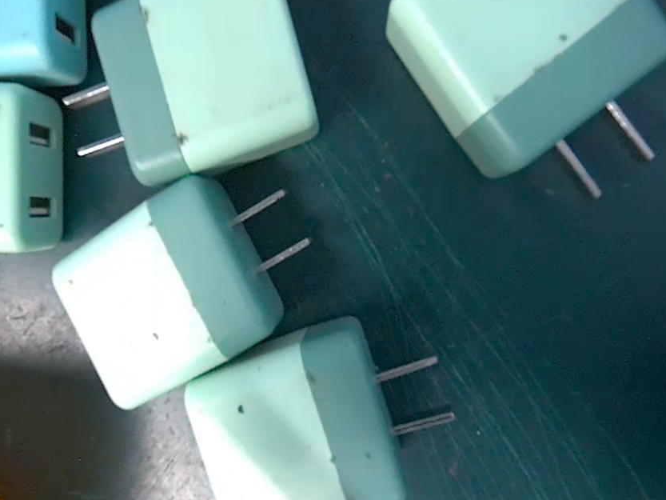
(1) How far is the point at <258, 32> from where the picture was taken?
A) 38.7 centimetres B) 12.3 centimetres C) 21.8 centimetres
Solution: B) 12.3 centimetres
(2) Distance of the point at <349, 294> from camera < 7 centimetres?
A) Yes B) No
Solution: B) No
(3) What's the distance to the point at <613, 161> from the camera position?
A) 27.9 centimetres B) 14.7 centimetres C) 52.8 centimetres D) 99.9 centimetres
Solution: B) 14.7 centimetres
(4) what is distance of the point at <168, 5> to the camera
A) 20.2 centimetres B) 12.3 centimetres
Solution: B) 12.3 centimetres
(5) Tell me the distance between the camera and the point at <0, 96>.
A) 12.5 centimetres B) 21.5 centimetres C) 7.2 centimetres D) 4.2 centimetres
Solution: A) 12.5 centimetres
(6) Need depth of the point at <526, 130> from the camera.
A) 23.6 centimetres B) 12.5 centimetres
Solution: B) 12.5 centimetres
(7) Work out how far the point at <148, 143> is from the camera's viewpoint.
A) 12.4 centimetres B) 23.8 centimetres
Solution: A) 12.4 centimetres
